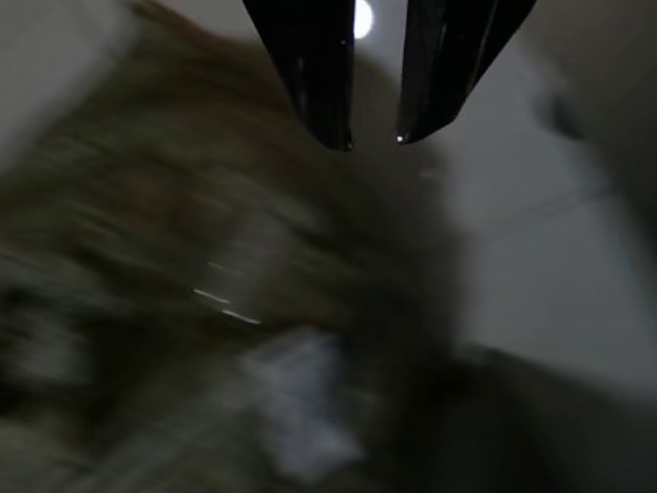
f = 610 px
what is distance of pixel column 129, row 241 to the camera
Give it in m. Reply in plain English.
Pixel column 129, row 241 sits 0.449 m from the camera.

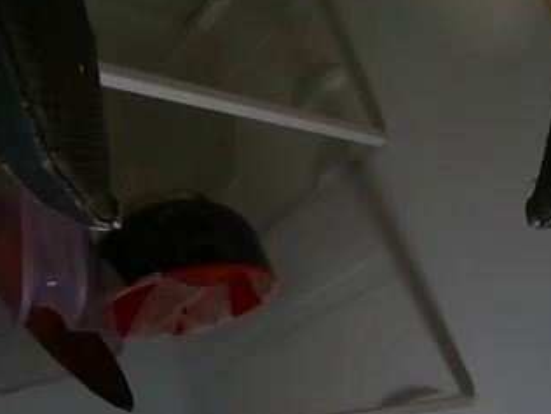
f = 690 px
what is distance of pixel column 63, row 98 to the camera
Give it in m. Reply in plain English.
Pixel column 63, row 98 sits 0.085 m from the camera.

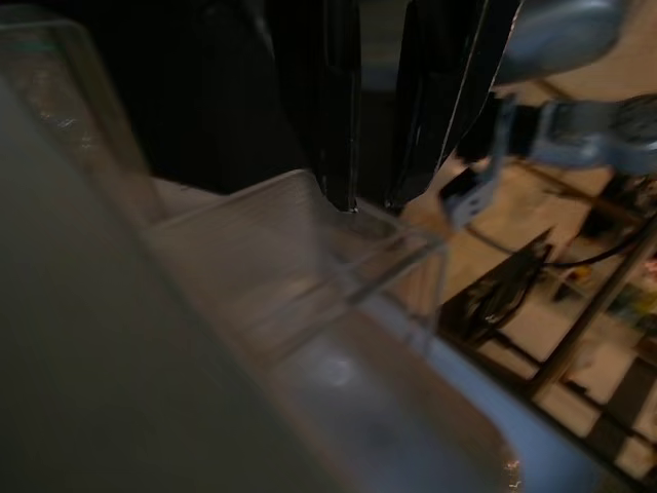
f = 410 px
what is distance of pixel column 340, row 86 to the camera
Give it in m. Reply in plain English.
Pixel column 340, row 86 sits 0.071 m from the camera.

